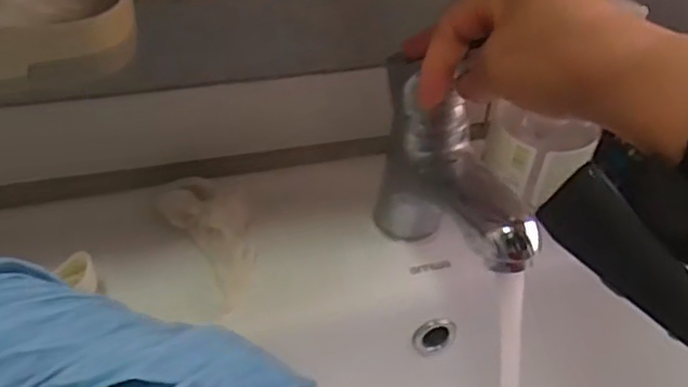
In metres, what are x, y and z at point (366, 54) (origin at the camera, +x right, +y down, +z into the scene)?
(0.015, -0.092, 0.463)

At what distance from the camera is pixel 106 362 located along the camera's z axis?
17.6 cm

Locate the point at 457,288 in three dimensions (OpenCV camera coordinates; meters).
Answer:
(0.075, 0.063, 0.460)

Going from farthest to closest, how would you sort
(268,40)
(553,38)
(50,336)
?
(268,40) → (553,38) → (50,336)

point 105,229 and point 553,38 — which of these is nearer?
point 553,38

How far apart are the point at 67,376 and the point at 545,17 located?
22.2 cm

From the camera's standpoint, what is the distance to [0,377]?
0.521 ft

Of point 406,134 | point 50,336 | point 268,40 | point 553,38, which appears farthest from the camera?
point 268,40

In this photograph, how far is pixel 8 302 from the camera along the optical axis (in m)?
0.174

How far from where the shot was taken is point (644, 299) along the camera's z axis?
0.776 ft

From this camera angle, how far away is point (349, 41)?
0.455 metres

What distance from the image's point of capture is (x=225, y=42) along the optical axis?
435mm

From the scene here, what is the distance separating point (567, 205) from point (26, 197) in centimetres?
38.0

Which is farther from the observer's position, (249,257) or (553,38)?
(249,257)

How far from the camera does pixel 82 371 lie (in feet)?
0.560

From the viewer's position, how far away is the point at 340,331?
1.474ft

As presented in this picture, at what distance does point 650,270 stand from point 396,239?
9.26 inches

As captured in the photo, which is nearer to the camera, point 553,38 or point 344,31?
point 553,38

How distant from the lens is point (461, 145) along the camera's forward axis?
40.2 centimetres

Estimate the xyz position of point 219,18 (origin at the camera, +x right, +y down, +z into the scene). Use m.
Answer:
(-0.075, -0.105, 0.420)

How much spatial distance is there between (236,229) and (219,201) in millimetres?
22

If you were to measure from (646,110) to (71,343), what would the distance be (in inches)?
8.08

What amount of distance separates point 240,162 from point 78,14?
22.6 cm
